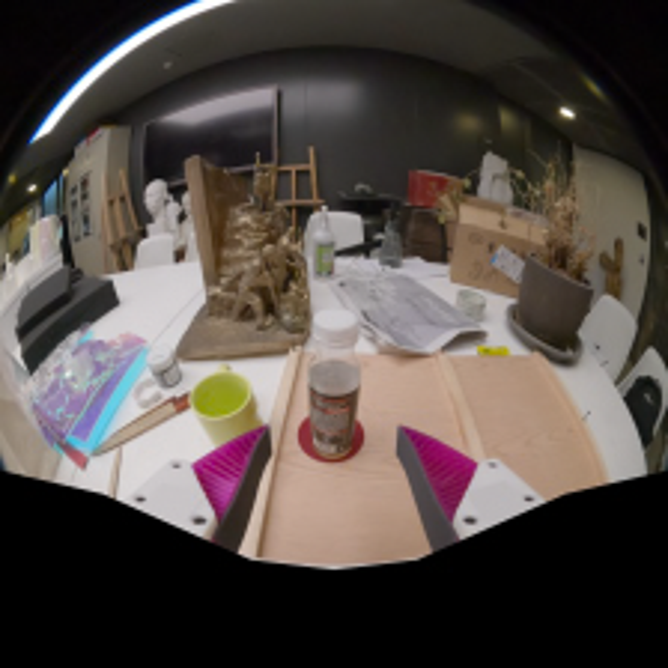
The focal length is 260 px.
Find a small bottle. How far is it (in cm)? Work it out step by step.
Position in the image: (335, 374)
Edges: (311, 384), (359, 384)
Apparent size = 359 - 311 = 48 px
Actual size ≈ 4.5 cm
Depth = focal length · actual size / apparent size = 260 · 4.5 / 48 = 24.4 cm
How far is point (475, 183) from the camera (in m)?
2.052
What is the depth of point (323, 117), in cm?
173.9
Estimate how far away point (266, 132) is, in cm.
172.7
